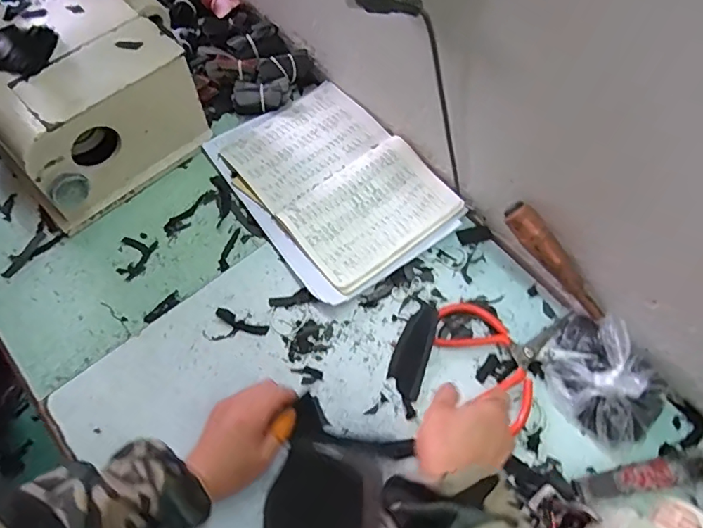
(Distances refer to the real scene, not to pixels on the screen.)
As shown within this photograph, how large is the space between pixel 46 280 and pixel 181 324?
0.186 m

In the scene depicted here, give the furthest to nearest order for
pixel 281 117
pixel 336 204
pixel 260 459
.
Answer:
1. pixel 281 117
2. pixel 336 204
3. pixel 260 459

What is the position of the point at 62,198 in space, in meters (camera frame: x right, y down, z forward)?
(-0.358, -0.082, 0.603)

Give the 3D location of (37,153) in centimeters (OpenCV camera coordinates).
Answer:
(-33.9, -11.9, 52.4)

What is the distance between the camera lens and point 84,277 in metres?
0.601

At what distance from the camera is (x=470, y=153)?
1.905 ft

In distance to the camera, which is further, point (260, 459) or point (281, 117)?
point (281, 117)

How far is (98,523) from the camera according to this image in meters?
0.375

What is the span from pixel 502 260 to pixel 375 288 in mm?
171

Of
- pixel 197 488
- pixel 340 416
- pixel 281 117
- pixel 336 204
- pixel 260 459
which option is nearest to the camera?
pixel 197 488

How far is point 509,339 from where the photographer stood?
565 mm

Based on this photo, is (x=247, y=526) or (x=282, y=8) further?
(x=282, y=8)

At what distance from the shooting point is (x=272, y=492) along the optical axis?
1.642 ft

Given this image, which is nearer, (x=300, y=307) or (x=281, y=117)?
(x=300, y=307)

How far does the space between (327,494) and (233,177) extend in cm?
40.9

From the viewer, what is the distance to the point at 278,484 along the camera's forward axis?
50.3cm

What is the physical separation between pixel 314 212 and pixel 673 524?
46.3 centimetres

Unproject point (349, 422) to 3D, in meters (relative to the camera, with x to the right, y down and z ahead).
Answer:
(-0.003, 0.174, 0.532)

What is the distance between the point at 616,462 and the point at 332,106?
0.567m

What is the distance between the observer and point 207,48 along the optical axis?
2.373ft

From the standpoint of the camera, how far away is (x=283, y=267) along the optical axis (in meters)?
0.607

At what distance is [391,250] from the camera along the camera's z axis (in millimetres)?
606

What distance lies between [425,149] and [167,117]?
1.101 feet
